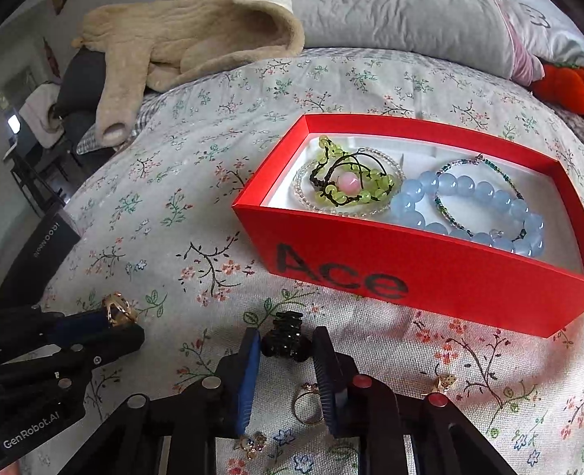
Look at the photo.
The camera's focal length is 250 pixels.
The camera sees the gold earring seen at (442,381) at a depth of 0.083 m.
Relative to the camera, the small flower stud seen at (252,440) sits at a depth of 0.086 m.
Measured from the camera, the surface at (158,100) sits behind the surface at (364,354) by 0.429 m.
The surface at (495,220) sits 0.094 m from the camera.
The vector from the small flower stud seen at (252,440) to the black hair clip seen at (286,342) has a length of 0.051 m.
